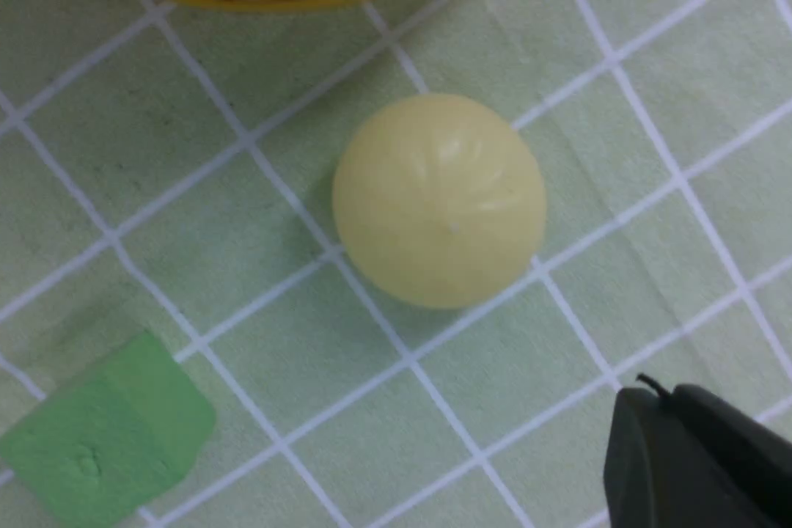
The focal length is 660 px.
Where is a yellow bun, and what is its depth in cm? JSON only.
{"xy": [438, 188], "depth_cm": 15.5}
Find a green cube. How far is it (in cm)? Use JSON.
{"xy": [102, 448], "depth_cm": 16.7}
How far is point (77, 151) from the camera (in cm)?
18.4
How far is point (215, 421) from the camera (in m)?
0.199
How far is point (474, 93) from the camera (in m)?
0.188
